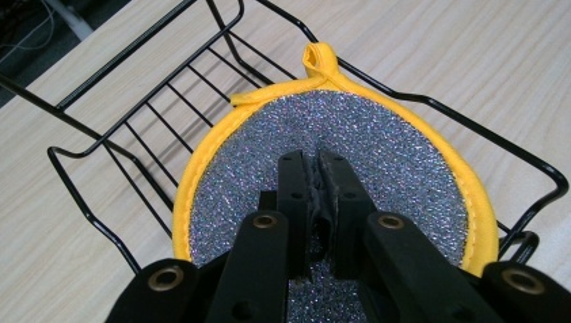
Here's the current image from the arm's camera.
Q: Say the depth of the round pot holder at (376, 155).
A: 0.117m
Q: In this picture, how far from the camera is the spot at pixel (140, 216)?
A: 0.192m
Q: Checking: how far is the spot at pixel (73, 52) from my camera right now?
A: 0.271m
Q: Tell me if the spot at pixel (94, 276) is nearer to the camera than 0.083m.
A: no
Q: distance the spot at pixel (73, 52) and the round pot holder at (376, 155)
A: 0.296m
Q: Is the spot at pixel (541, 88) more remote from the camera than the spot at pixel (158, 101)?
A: no
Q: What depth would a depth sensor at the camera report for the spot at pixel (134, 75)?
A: 0.244m
